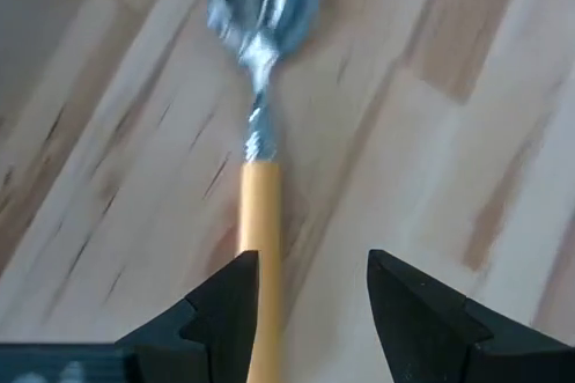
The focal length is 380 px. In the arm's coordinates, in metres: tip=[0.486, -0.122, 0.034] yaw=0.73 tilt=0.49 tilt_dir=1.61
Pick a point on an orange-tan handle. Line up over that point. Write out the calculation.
Orange-tan handle: pixel (259, 236)
Where the gripper would land: (282, 256)
Offset right in the image ~ -0.009 m
Offset up in the image ~ 0.008 m
Image right, in the arm's axes = (cos(yaw), sin(yaw)) = (cos(0.73), sin(0.73)) = (0.745, 0.667)
Image up, in the arm's axes = (-sin(yaw), cos(yaw)) = (-0.667, 0.745)
Move = offset right * image right + offset up * image up = -0.009 * (0.745, 0.667) + 0.008 * (-0.667, 0.745) = (-0.012, 0.000) m
Goal = tip + move = (0.486, -0.122) + (-0.012, 0.000) = (0.474, -0.122) m
Length of the move = sqrt((-0.012)**2 + 0.000**2) = 0.012 m
Lined up already (within 0.02 m)? 0.012 < 0.02, so yes
